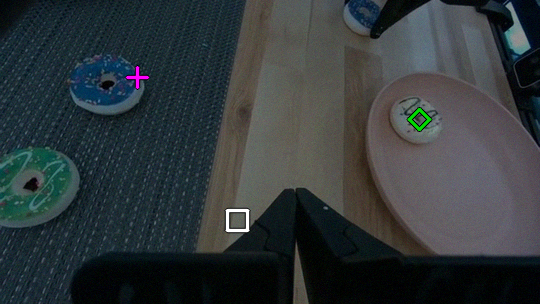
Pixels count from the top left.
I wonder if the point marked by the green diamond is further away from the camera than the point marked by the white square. Yes.
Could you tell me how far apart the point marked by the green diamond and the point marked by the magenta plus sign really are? About 26.0 cm.
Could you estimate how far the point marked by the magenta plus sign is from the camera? About 21.3 cm.
